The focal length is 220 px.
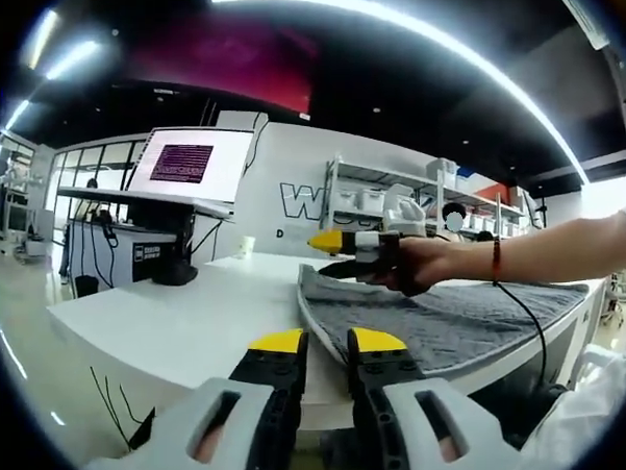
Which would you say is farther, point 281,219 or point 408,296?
point 281,219

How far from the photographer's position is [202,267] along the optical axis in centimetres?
45.6

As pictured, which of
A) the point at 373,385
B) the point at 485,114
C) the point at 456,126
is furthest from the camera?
the point at 456,126

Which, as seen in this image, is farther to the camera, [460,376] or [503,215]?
[503,215]

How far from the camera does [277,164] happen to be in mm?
2932

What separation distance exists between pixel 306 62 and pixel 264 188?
92.63 inches

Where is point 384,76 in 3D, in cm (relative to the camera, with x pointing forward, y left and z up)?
(208.7, -86.2, 195.2)

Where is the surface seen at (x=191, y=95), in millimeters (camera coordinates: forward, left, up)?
(424, 324, 361)

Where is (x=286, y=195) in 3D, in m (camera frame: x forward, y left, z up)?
(2.953, 0.357, 0.538)

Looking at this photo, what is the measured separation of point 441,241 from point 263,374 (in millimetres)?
283

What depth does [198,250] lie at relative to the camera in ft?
8.18

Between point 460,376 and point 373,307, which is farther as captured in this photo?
point 373,307

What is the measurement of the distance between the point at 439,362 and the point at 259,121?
10.482 ft

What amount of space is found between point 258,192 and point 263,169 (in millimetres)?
321

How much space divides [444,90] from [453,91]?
0.14 metres

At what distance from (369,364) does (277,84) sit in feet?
2.10

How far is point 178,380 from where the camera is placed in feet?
0.27

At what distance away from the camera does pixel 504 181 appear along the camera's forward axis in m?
3.43

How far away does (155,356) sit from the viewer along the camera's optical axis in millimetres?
93

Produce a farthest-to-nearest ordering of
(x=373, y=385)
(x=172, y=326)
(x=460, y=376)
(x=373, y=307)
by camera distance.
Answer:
(x=373, y=307), (x=172, y=326), (x=460, y=376), (x=373, y=385)

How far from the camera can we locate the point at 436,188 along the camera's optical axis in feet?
8.70

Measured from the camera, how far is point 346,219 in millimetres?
3038

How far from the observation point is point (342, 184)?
2.98m
